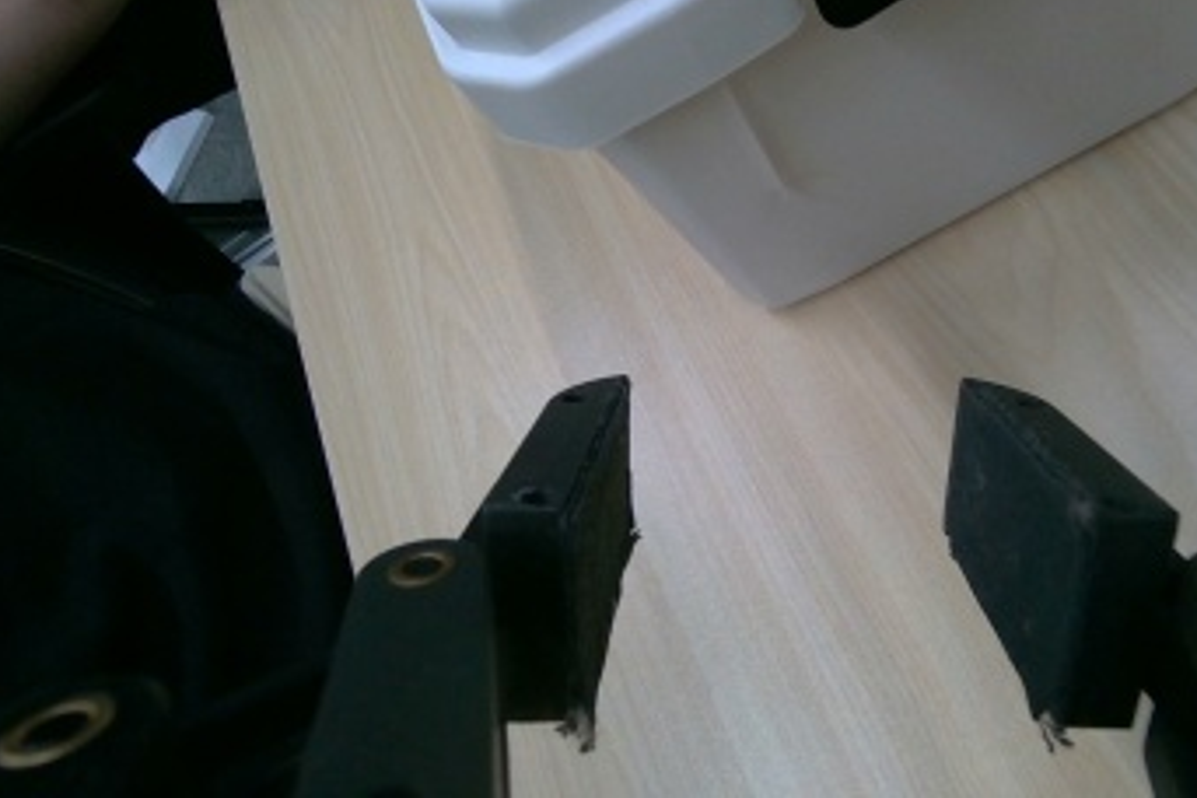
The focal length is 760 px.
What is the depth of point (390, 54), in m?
0.350
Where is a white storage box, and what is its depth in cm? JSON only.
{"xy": [806, 138], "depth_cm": 16.0}
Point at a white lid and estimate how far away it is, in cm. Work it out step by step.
Pixel: (579, 40)
Opposite edges: (435, 52), (761, 52)
Span in the image = 761 - 435 = 326 px
Physical span: about 5.3 cm
Depth = focal length * physical span / span in the image = 760 * 5.3 / 326 = 12.4 cm
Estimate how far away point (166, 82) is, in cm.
47.0
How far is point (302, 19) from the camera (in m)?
0.384
